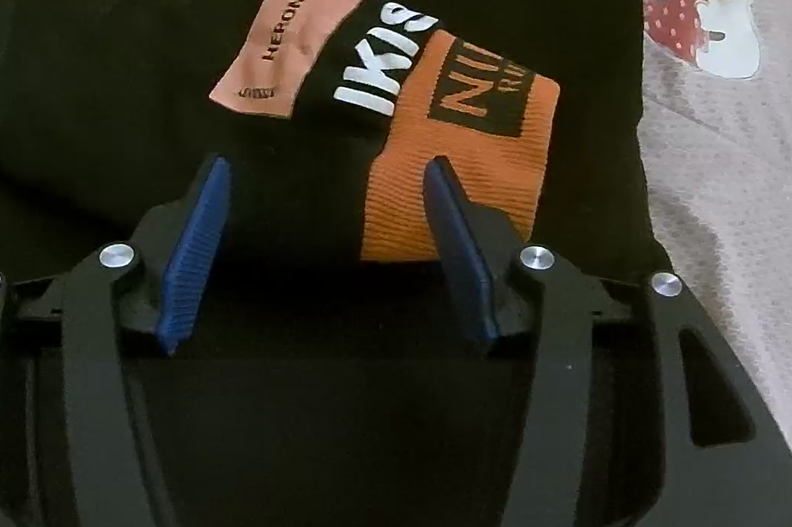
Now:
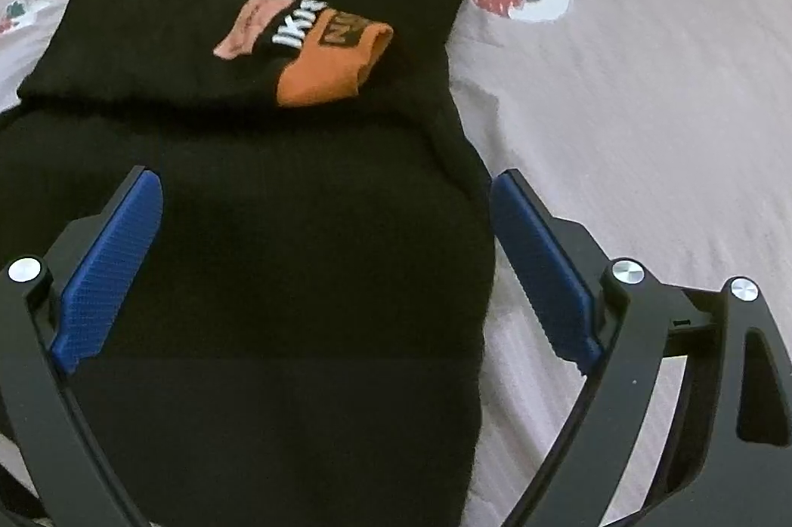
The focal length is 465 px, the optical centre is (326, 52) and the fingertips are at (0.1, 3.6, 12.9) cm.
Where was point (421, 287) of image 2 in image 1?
out of view
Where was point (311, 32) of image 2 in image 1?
[411, 80]
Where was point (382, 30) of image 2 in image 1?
[554, 100]
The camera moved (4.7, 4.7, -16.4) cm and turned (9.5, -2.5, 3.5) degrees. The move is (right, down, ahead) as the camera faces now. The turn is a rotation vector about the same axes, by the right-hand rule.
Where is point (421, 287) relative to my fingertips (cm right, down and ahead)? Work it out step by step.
In image 1: out of view, so can't triangulate
Estimated depth: about 16.9 cm
Right of the camera: about 3.8 cm
Down from the camera: about 9.6 cm
Offset = (right, down, depth) - fingertips = (3.8, 9.6, 16.9) - (0.1, 3.6, 12.9) = (3.7, 6.0, 4.0) cm
Between the fingers? no
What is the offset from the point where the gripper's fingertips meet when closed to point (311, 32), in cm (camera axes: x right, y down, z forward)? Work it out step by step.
In image 1: (411, 80)
Lens distortion: small
Corrected for the turn = (411, 80) rotated by (-9.5, 2.5, -3.5) degrees = (438, 153)
Disparity in x = 438 - 311 = 127 px
Pixels from centre = 438 - 326 = 112 px
Depth = (focal length * move right - pixels from centre * move ahead) / disparity = (465 * 4.7 - 112 * (-16.4)) / 127 = (2185.5 - (-1836.8)) / 127 = 4022.3 / 127 = 31.7 cm
Right of the camera = (x - centre x) * depth / focal length = (311 - 326) * 31.7 / 465 = -1.0 cm
Down from the camera = (y - centre y) * depth / focal length = (32 - 52) * 31.7 / 465 = -1.4 cm
Offset = (right, down, depth) - fingertips = (-1.0, -1.4, 31.7) - (0.1, 3.6, 12.9) = (-1.1, -5.0, 18.8) cm
Between the fingers? no
